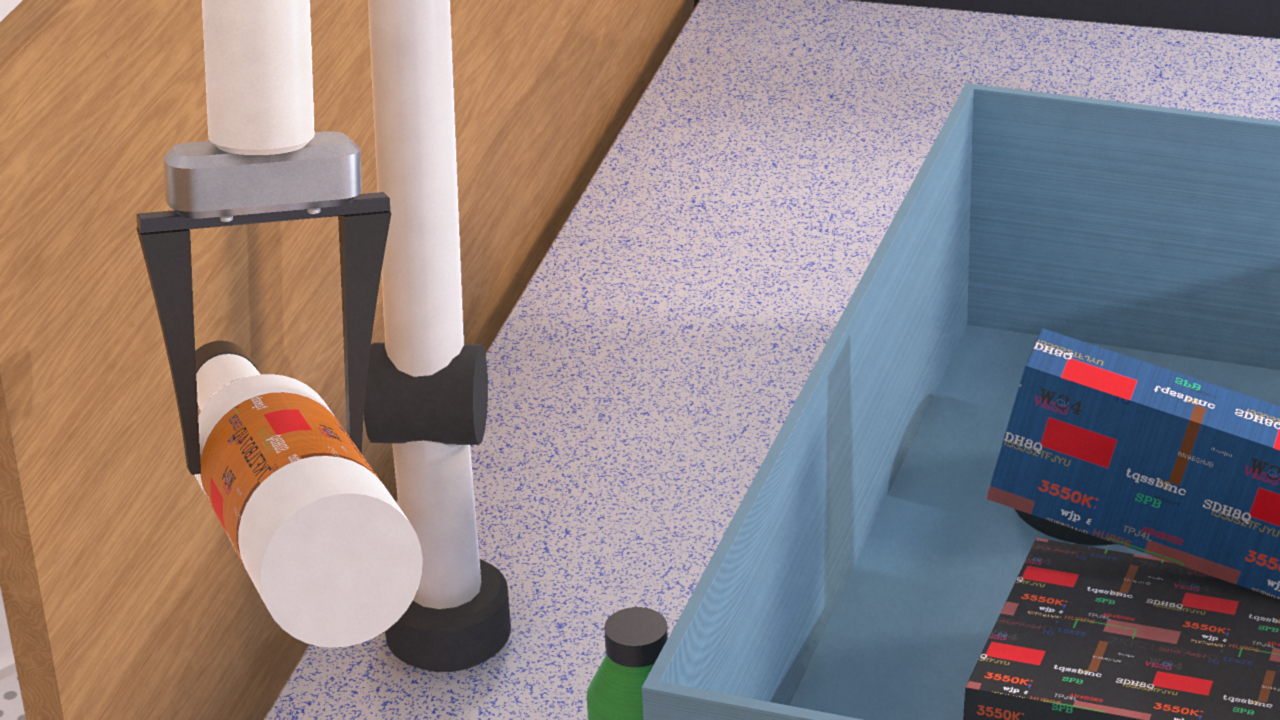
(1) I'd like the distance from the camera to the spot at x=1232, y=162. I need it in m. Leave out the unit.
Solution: 1.73
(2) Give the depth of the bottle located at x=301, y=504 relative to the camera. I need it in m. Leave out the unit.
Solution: 1.05
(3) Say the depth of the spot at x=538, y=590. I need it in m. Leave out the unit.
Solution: 1.64
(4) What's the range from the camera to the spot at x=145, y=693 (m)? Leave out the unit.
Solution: 1.44
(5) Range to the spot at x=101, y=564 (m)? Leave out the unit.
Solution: 1.37
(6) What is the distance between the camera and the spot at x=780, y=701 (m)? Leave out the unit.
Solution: 1.52
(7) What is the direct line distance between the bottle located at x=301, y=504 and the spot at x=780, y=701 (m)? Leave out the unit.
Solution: 0.52
